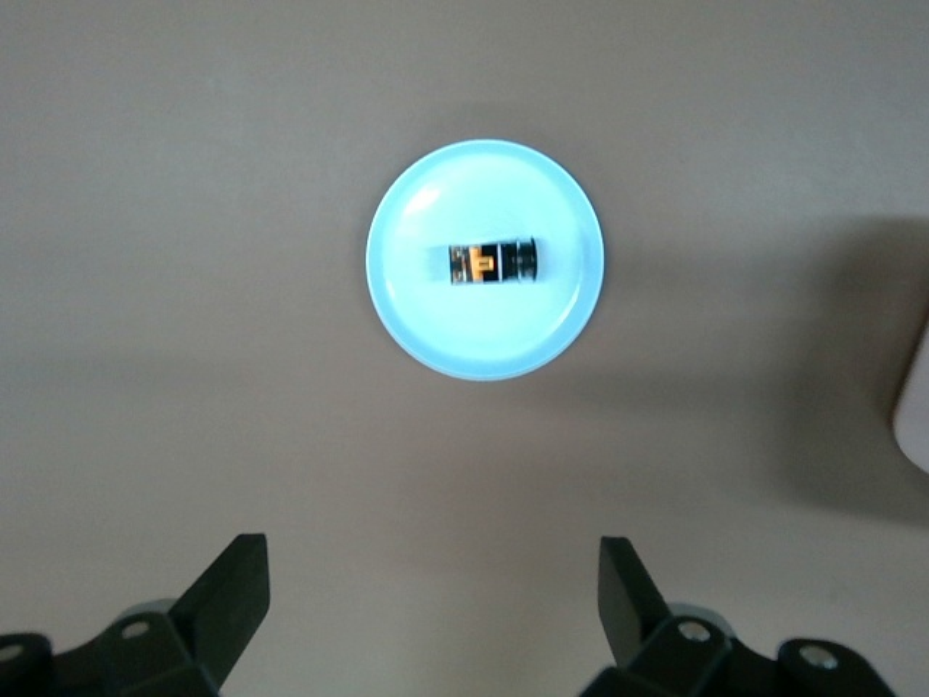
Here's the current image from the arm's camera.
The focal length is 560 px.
How far is the light blue plate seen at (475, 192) beyond where the jaws currently end, along the gripper axis? Answer: 29.0 centimeters.
sideways move needed to align with the light blue plate? Answer: 1.5 centimeters right.
